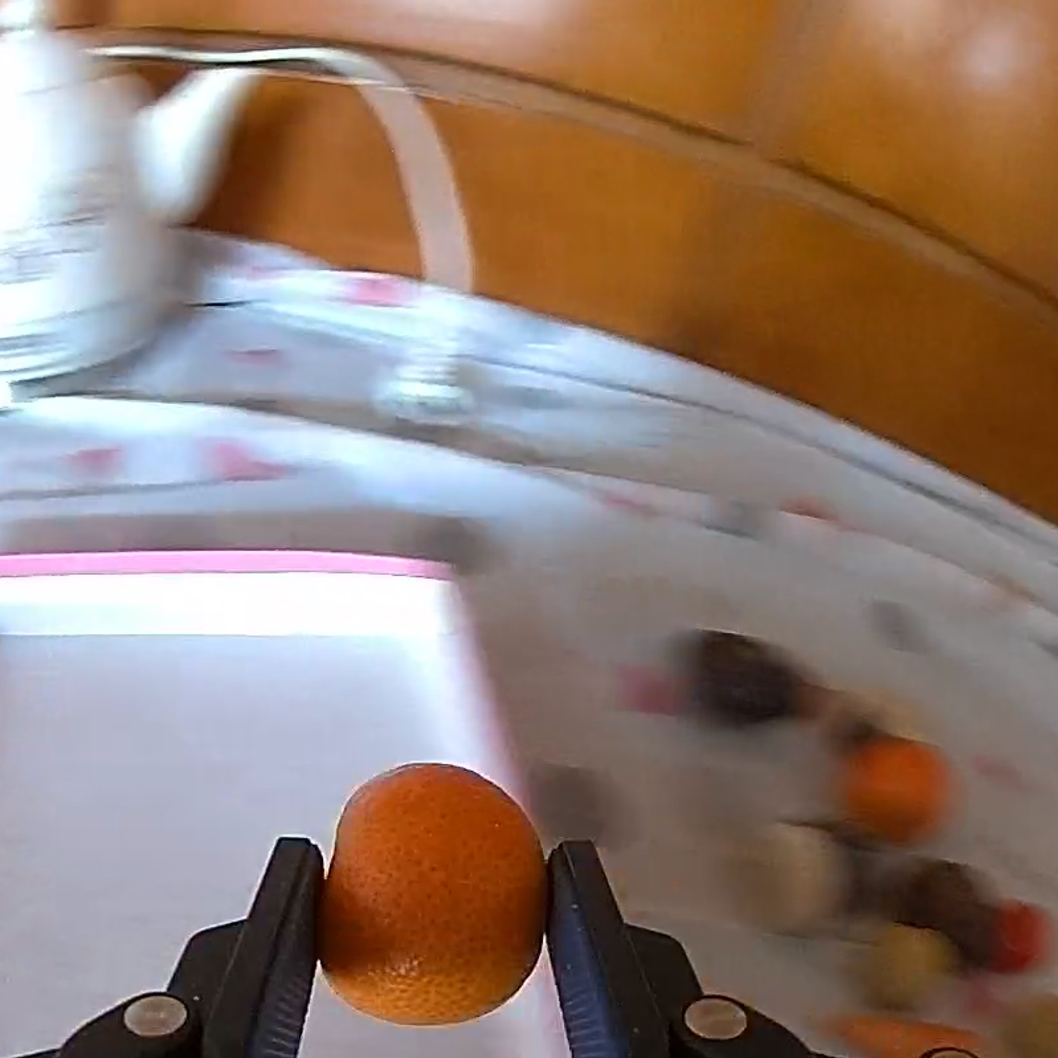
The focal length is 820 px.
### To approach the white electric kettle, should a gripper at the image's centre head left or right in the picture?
Left

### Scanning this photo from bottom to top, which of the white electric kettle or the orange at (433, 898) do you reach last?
The white electric kettle

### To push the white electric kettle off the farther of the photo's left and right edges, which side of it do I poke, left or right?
Left

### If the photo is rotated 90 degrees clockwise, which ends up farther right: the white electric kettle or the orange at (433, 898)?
The white electric kettle

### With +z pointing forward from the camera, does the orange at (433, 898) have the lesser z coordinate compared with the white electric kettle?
Yes

